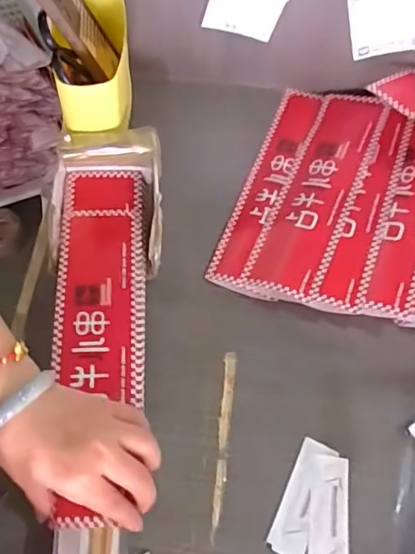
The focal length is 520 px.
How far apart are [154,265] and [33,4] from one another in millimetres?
989

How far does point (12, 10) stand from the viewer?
46.67 inches

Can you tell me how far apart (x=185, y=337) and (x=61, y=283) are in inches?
4.95

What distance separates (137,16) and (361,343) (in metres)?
0.431

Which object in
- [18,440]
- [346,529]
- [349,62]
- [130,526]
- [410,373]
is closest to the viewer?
[18,440]

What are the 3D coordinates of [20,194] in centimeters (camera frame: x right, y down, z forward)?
(-46.2, -20.3, 123.1)

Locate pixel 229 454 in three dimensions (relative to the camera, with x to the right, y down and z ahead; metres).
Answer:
(0.017, 0.151, 0.456)

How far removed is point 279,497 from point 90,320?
0.706 ft

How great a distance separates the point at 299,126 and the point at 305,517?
409 mm

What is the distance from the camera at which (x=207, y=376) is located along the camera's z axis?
477mm

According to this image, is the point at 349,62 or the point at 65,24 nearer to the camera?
the point at 65,24

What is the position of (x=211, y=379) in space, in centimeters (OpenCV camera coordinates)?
(0.2, 9.1, 47.7)

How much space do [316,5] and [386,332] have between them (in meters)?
0.335

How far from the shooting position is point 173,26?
1.923ft

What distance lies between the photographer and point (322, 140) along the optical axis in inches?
23.29

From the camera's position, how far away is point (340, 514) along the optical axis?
0.437 m

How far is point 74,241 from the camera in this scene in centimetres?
48.9

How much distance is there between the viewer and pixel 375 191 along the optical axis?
544 mm

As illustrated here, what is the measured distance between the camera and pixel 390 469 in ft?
1.498

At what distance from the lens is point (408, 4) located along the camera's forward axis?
0.526 meters

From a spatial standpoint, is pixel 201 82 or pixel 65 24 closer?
pixel 65 24

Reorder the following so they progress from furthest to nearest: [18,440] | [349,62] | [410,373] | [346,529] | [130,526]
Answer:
[349,62] > [410,373] > [346,529] > [130,526] > [18,440]
